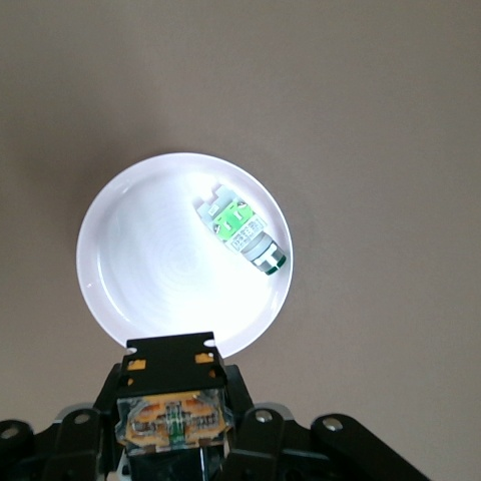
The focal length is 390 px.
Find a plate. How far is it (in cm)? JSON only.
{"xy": [156, 275], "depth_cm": 34.6}
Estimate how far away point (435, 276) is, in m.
0.352
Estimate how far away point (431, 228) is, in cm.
34.6
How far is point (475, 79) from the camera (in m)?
0.327
